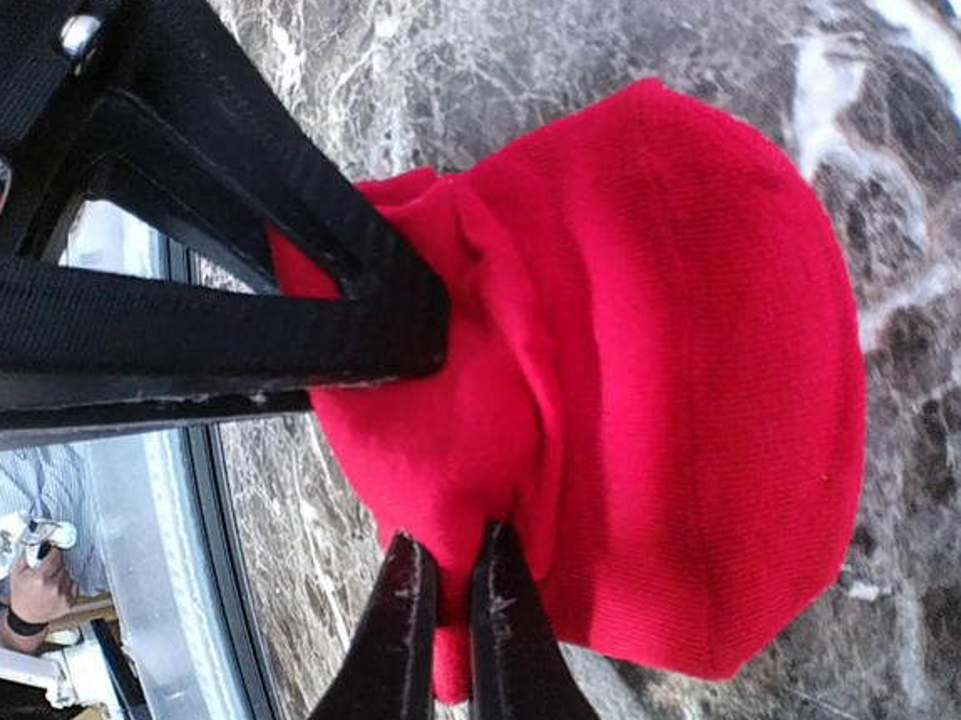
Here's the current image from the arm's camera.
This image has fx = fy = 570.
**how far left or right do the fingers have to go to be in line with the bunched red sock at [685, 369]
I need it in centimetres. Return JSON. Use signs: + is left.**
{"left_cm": -3}

